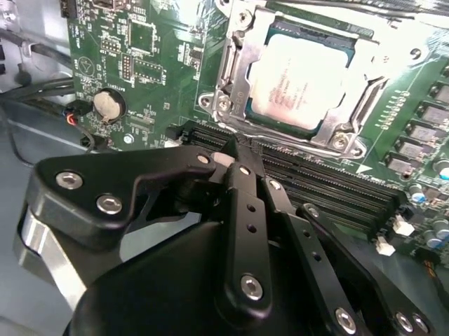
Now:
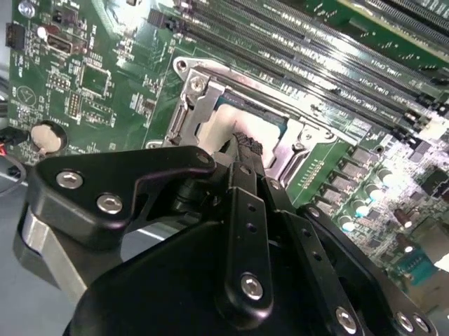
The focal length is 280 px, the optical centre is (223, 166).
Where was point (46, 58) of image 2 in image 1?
[96, 23]
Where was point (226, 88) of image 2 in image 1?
[276, 15]
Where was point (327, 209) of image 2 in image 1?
[417, 153]
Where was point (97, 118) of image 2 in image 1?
[149, 78]
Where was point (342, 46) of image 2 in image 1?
out of view
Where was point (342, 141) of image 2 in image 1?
[434, 60]
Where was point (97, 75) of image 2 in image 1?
[143, 31]
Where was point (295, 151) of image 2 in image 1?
[369, 82]
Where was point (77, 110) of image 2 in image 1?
[130, 73]
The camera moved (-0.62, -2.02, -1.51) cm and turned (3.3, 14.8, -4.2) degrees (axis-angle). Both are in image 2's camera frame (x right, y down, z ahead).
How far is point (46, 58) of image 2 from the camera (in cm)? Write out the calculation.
Match in image 1: (96, 23)
Lens distortion: small
With the camera's turn undone = (96, 23) rotated by (-3.3, -14.8, 4.2) degrees = (14, 9)
Disparity in y = 9 - 58 = -49 px
Pixels from centre = 9 - 166 = -157 px
Depth = (focal length × move down - pixels from centre × move ahead) / disparity = (280 × (-2.02) - (-157) × (-1.51)) / (-49) = (-565.6 - 237.07) / (-49) = -802.67 / (-49) = 16.4 cm
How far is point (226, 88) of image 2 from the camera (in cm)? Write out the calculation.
Match in image 1: (276, 15)
Lens distortion: small
With the camera's turn undone = (276, 15) rotated by (-3.3, -14.8, 4.2) degrees = (212, 39)
Disparity in y = 39 - 88 = -49 px
Pixels from centre = 39 - 166 = -127 px
Depth = (focal length × move down - pixels from centre × move ahead) / disparity = (280 × (-2.02) - (-127) × (-1.51)) / (-49) = (-565.6 - 191.77) / (-49) = -757.37 / (-49) = 15.5 cm
